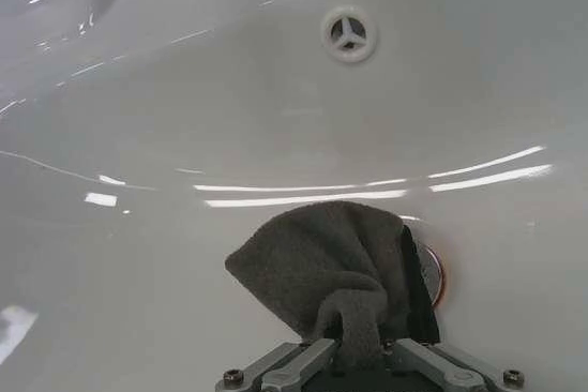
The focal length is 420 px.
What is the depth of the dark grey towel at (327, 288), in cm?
21.3
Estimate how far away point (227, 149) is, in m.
0.264
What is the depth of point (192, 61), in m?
0.231
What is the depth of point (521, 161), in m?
0.222
